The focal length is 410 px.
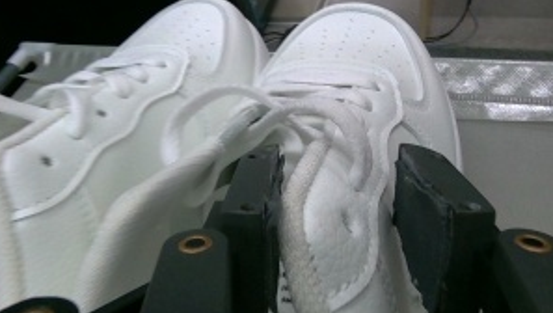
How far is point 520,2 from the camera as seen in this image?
137.4 centimetres

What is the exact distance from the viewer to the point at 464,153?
19.9 centimetres

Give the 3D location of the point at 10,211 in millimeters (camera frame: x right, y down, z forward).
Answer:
(-71, 15, 113)

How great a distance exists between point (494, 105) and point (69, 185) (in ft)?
0.653

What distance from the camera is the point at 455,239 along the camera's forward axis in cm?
7.0

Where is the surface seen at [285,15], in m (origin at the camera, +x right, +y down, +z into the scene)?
(0.042, -0.587, 1.689)

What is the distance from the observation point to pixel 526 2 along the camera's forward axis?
136.7 centimetres

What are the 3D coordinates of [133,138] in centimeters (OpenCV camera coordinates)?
(-4.9, -0.6, 14.3)

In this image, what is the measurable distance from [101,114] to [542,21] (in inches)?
61.46

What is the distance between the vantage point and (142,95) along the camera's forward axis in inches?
6.57

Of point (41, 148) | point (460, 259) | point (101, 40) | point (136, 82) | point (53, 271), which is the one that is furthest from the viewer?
point (101, 40)

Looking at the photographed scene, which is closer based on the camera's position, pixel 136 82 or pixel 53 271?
pixel 53 271

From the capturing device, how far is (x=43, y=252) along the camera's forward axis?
0.114 m

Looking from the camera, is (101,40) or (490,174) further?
(101,40)

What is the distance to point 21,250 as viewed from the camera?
11.4cm

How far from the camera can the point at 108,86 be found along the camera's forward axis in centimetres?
15.9

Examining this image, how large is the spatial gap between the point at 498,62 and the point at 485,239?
0.185 m

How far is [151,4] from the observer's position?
3.995 feet

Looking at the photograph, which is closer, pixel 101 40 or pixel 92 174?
pixel 92 174

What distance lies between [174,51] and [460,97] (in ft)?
0.501

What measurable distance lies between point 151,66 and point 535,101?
0.192 meters

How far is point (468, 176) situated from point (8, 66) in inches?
14.16

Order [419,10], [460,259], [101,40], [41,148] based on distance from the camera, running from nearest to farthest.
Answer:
[460,259], [41,148], [101,40], [419,10]
